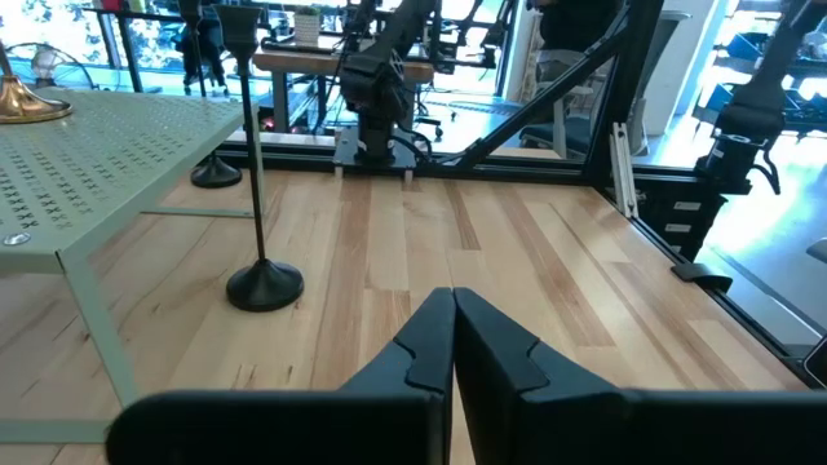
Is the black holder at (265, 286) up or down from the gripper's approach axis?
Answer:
Down.
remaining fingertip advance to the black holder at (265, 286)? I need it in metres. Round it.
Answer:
0.25m.
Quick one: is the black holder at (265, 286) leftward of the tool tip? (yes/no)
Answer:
Yes.
